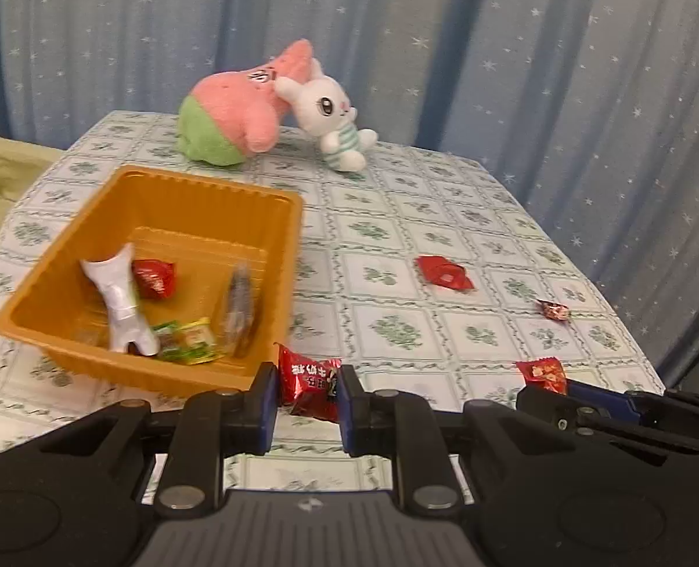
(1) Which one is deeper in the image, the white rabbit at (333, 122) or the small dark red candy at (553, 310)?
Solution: the white rabbit
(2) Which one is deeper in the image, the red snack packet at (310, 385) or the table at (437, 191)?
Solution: the table
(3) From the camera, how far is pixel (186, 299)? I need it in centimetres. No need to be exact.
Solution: 39 centimetres
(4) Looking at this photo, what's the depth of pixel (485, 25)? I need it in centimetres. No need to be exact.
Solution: 77 centimetres
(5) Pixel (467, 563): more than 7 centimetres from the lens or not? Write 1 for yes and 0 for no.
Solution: 0
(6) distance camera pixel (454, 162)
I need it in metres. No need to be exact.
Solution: 0.87 metres
